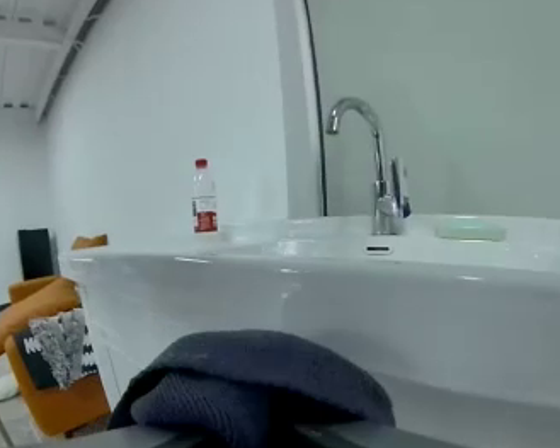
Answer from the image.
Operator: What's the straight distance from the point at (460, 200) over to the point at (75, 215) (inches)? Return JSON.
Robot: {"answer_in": 102.6}
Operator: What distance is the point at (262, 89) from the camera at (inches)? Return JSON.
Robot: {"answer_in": 29.3}
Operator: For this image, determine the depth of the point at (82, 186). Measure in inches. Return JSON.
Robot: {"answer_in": 68.4}
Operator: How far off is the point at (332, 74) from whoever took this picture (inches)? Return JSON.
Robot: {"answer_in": 31.8}
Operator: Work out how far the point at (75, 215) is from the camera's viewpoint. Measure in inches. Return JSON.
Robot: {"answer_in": 75.2}
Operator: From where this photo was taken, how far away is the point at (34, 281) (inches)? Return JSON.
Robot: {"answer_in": 59.5}
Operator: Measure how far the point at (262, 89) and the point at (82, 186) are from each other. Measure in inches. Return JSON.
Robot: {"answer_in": 70.7}
